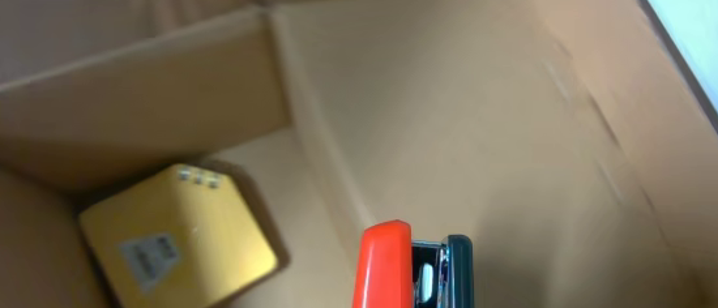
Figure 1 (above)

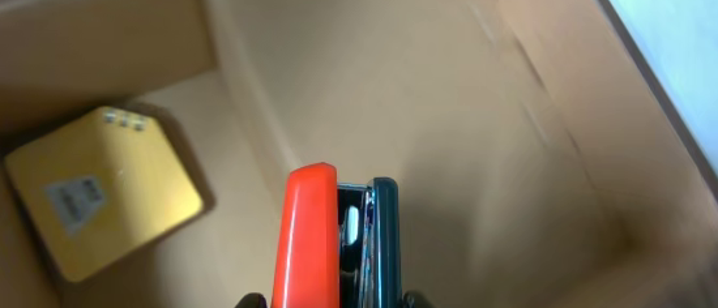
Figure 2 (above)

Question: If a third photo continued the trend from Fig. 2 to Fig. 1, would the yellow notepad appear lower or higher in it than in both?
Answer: lower

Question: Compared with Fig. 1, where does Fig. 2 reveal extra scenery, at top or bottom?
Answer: bottom

